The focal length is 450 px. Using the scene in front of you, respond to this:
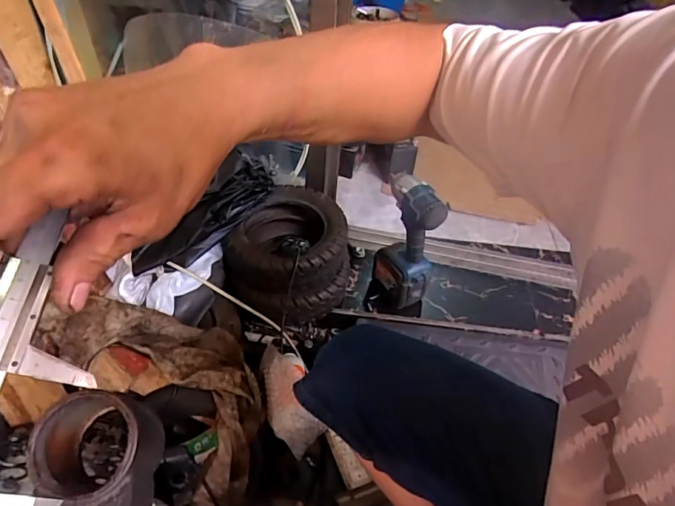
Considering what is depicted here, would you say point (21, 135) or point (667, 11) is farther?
point (667, 11)

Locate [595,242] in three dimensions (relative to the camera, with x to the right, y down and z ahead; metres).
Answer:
(0.157, -0.006, 0.286)

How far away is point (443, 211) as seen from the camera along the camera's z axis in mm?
821

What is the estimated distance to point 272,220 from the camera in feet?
3.310

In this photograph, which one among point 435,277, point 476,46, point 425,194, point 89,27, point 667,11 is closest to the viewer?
point 667,11

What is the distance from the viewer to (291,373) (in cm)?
81.1

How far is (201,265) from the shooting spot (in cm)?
84.5

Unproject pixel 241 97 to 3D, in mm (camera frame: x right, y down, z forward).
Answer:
(-54, -87, 248)

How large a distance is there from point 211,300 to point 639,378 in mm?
732

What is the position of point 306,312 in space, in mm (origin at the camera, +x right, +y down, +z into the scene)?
(-63, 119, 900)

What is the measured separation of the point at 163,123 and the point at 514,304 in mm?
966

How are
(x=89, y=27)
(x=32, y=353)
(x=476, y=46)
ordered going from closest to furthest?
(x=32, y=353)
(x=476, y=46)
(x=89, y=27)

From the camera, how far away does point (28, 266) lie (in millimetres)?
219

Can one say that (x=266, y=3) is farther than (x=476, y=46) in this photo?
Yes

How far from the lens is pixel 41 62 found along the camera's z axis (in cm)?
90.3

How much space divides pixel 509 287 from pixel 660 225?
2.766 feet

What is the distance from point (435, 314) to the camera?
39.27 inches

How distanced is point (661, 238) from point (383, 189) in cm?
105.5

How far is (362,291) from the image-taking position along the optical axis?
1.023 metres

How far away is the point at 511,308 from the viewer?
1030 mm

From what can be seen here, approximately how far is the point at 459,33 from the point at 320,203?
62.2cm

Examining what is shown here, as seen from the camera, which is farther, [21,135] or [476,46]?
[476,46]

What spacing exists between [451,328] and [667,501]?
72.9 cm
